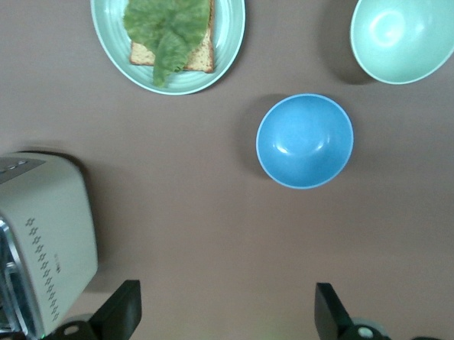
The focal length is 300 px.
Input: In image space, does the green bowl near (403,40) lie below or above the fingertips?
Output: Above
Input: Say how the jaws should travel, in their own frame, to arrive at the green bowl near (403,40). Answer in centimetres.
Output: Right 22.2 centimetres, up 24.0 centimetres, forward 25.7 centimetres
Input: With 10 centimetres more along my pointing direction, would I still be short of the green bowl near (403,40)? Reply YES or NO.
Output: YES
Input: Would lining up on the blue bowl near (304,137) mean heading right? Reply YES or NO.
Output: YES
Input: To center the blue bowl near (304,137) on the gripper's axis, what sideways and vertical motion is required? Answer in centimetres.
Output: Right 9.8 centimetres, up 11.2 centimetres
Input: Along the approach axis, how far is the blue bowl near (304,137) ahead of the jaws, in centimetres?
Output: About 30.0 centimetres
